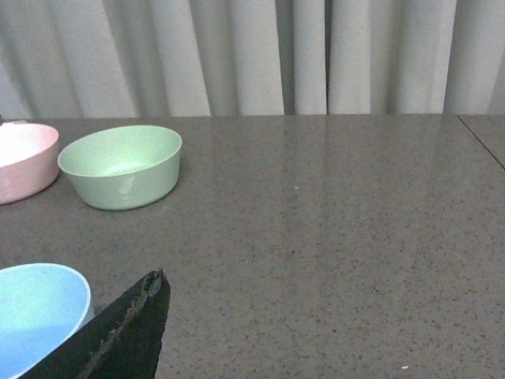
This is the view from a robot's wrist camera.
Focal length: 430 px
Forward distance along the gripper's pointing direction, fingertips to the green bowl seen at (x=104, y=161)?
34.0 centimeters ahead.
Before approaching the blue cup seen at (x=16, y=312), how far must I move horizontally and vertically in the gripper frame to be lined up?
Shift 15.5 centimeters left and 10.2 centimeters down.
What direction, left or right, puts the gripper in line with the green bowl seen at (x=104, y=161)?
It's left for the green bowl seen at (x=104, y=161).
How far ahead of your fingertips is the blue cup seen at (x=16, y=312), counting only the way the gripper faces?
8.3 centimeters forward.
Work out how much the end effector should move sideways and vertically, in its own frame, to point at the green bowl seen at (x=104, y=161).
It's 21.8 centimeters left and 14.4 centimeters down.
